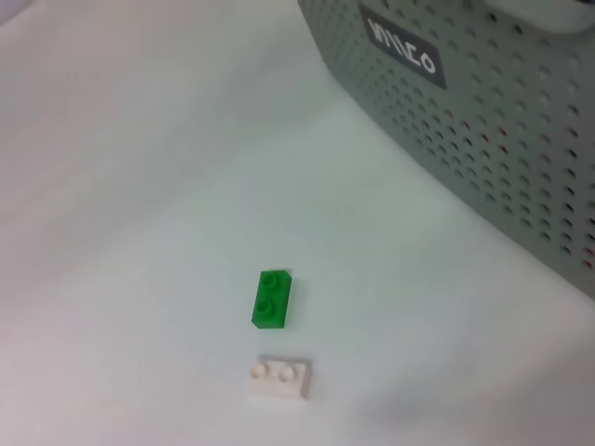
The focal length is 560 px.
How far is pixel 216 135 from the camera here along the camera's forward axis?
1.344 feet

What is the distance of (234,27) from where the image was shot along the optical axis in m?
0.476

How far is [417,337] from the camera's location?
27.4 cm

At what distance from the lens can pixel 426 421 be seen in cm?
25.2

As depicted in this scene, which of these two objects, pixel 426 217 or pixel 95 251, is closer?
pixel 426 217

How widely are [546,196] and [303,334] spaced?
0.141 meters

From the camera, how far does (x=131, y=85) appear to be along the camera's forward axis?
484mm

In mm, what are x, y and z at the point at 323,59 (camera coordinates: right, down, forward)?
(14, -112, 380)

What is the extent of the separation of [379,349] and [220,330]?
9.3 cm

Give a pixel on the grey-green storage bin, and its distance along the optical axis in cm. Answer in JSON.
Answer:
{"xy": [483, 120], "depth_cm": 21.7}

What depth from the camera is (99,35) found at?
0.550 meters

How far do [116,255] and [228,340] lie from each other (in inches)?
4.57

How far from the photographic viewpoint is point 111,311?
1.163 ft

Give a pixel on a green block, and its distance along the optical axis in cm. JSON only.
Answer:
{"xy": [271, 298], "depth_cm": 30.6}

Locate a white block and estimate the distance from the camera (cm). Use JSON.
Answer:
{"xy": [278, 376], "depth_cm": 27.9}

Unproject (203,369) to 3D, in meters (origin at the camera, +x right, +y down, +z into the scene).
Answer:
(-0.054, 0.078, 0.308)

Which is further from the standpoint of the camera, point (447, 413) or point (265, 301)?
point (265, 301)

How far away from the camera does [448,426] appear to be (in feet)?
0.813

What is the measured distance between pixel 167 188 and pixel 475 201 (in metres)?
0.216

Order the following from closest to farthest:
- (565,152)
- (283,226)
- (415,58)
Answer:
(565,152), (415,58), (283,226)
